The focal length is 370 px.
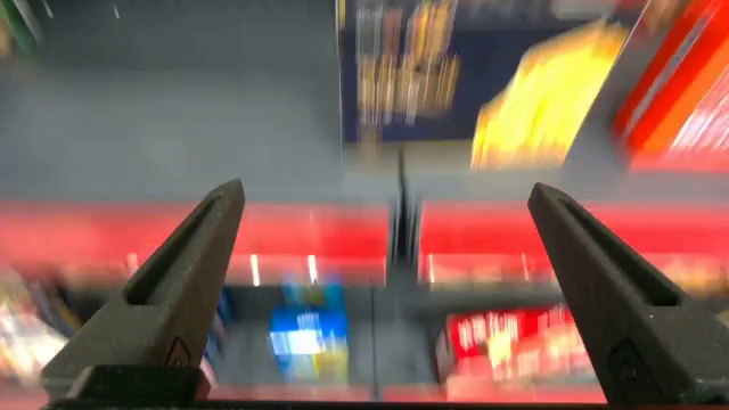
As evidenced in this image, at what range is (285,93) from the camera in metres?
0.31

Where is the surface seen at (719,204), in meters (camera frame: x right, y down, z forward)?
(0.220, 0.000, 0.228)

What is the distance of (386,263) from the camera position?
21.6 cm

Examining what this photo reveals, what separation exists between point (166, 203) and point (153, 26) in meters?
0.23

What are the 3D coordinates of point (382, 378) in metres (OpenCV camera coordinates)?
(0.027, 0.253, 0.536)

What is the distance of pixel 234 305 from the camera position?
0.60m

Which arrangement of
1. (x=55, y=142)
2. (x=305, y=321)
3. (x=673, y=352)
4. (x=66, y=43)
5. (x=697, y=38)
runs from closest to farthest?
(x=673, y=352)
(x=697, y=38)
(x=55, y=142)
(x=66, y=43)
(x=305, y=321)

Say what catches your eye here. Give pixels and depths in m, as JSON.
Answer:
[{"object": "dark box", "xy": [457, 79], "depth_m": 0.217}, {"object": "orange box", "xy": [684, 92], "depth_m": 0.221}]

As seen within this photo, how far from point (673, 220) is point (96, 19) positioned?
50.8 cm

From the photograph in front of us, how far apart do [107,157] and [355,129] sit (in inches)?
6.96

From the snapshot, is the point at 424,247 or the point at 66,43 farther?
the point at 66,43

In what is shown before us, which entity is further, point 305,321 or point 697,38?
point 305,321

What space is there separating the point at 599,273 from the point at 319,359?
0.46 meters

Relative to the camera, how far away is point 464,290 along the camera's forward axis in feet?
2.02

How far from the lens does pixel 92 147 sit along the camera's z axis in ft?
0.87

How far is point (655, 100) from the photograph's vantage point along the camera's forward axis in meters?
0.24

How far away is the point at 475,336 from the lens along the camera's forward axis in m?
0.48

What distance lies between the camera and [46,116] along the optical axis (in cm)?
28.9
